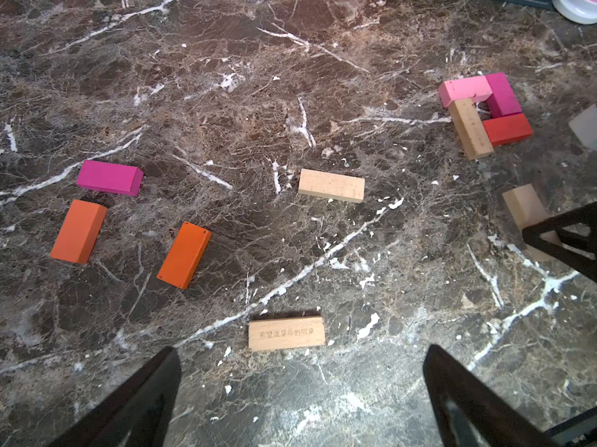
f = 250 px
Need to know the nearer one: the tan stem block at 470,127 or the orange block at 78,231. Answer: The orange block is closest.
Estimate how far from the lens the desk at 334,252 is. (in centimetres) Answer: Estimated at 28.4 cm.
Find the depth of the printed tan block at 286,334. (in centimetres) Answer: I'd estimate 24.8 cm.
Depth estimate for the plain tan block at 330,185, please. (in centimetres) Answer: Around 28.7 cm.
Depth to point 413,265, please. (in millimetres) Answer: Maybe 283 mm.
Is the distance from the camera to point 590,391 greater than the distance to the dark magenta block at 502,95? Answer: no
